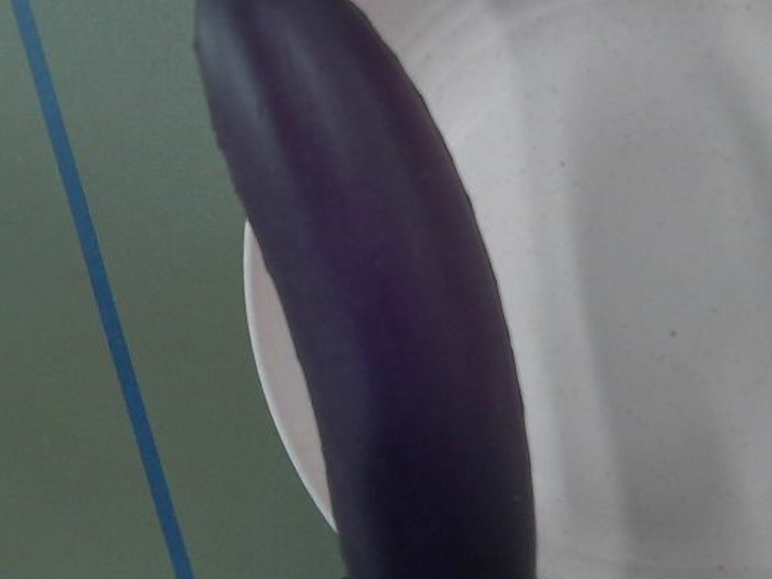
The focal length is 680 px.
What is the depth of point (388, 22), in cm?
17.9
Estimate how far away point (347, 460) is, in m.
0.105
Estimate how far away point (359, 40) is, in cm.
10.3
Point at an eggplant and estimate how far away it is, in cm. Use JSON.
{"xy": [341, 165], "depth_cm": 9.6}
